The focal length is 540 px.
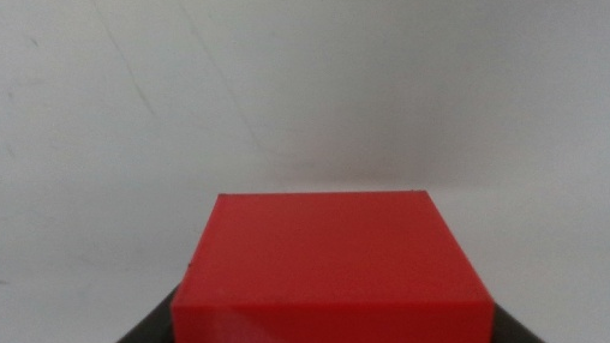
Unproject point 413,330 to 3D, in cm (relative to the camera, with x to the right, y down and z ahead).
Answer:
(1.8, 2.6, 9.0)

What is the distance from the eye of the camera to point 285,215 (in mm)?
121

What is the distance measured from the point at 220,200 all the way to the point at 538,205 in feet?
0.328

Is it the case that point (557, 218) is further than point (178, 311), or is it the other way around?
point (557, 218)

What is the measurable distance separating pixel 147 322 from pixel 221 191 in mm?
80

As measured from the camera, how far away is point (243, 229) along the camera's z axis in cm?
11.4

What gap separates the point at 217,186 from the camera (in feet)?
0.569

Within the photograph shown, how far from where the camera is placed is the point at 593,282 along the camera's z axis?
0.569ft

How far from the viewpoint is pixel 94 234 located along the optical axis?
0.584 ft

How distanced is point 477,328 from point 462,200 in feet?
0.266

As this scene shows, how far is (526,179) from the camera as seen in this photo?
16.8 centimetres

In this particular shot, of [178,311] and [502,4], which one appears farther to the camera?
[502,4]

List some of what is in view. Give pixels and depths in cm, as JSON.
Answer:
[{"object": "red cube", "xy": [329, 296], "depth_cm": 8.9}]

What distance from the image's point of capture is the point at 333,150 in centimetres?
16.9

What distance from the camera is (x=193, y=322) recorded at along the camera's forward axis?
3.53 inches

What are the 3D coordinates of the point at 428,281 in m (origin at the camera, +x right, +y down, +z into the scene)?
(0.022, 0.019, 0.096)
